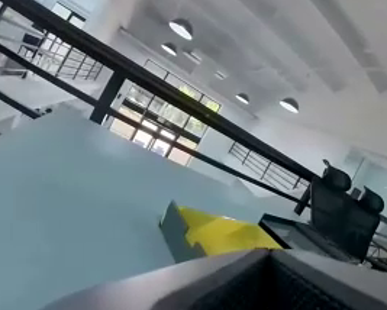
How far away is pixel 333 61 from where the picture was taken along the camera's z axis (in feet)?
12.82

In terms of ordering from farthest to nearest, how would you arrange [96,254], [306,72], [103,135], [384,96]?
[306,72]
[384,96]
[103,135]
[96,254]

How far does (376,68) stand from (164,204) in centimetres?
481.7

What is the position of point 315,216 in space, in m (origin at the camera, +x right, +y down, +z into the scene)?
(0.688, 0.376, 1.109)

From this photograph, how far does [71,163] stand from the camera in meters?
0.46

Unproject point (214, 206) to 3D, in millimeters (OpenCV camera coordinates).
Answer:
(56, 152, 643)

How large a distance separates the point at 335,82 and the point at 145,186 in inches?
223.34

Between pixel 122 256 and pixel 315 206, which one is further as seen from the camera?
pixel 315 206

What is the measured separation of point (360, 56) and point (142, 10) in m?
5.79

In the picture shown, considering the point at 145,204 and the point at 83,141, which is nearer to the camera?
the point at 145,204

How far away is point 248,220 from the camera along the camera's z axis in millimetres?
657

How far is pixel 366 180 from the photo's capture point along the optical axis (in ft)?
15.69

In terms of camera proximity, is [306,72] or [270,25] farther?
[306,72]

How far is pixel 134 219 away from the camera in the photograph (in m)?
0.40

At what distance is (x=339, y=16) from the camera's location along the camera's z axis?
2866 millimetres

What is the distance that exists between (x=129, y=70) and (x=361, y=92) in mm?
5647

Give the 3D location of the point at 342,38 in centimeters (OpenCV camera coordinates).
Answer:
(260.4, -221.5, 304.2)

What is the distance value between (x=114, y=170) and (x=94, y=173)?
7.0cm

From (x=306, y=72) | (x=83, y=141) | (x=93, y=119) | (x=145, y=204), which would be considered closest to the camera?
(x=145, y=204)

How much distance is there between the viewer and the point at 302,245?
1.493 ft

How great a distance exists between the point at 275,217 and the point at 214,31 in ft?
19.86

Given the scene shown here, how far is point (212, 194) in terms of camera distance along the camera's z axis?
0.75m

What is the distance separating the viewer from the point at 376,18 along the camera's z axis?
7.226ft
